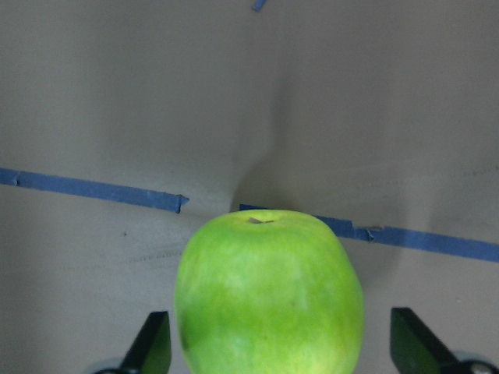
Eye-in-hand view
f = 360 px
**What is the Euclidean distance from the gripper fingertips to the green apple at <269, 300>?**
4.0 centimeters

